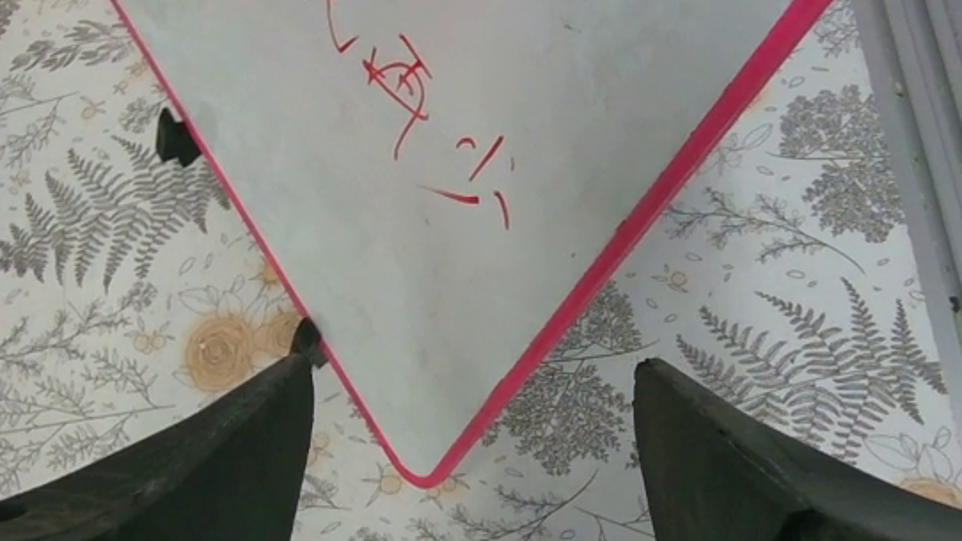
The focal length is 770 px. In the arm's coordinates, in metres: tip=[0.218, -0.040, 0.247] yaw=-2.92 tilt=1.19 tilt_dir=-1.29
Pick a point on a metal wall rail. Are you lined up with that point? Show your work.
Metal wall rail: pixel (959, 236)
Going straight down, the gripper lands at: (548, 461)
Offset right in the image ≈ 0.221 m
Offset up in the image ≈ 0.117 m
Image right, in the arm's axes = (cos(yaw), sin(yaw)) = (cos(-2.92), sin(-2.92)) = (-0.976, -0.220)
Image up, in the arm's axes = (-sin(yaw), cos(yaw)) = (0.220, -0.976)
Move = offset right × image right + offset up × image up = 0.221 × (-0.976, -0.220) + 0.117 × (0.220, -0.976) = (-0.190, -0.163) m
New position = tip + move = (0.218, -0.040) + (-0.190, -0.163) = (0.028, -0.203) m
Distance to move = √((-0.190)² + (-0.163)²) = 0.250 m
Lined up (within 0.02 m)? 0.250 ≥ 0.02, so no
